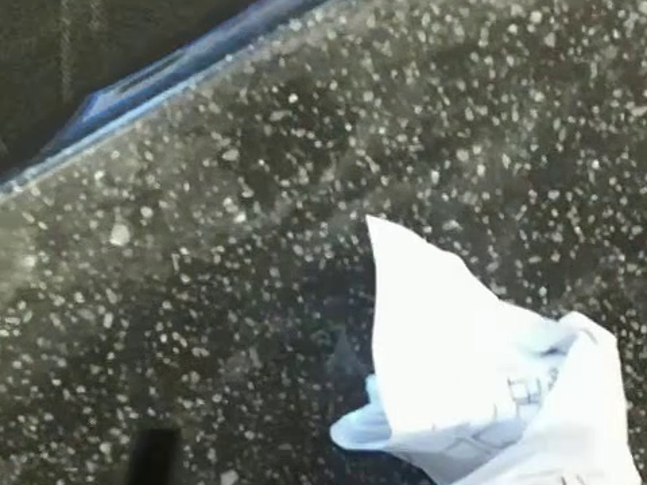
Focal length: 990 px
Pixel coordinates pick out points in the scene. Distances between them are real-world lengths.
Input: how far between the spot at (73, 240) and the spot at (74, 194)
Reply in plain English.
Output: It's about 0.011 metres.
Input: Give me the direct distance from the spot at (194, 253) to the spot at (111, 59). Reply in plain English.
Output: That's roughly 0.861 metres.
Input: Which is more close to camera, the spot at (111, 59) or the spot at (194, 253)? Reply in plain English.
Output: That would be the spot at (194, 253).
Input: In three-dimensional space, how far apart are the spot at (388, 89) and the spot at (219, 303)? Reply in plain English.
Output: They're about 0.068 metres apart.
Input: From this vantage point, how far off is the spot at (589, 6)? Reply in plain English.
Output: It's roughly 0.246 metres from the lens.
